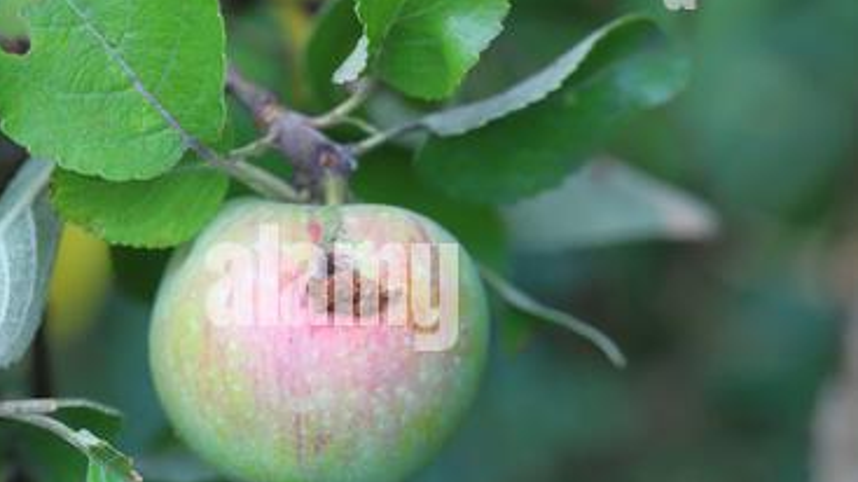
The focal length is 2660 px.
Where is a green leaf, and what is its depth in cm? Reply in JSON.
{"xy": [557, 120], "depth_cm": 54.4}
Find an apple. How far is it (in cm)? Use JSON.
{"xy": [319, 345], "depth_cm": 47.9}
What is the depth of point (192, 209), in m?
0.499
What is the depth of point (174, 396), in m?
0.498
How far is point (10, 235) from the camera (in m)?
0.499
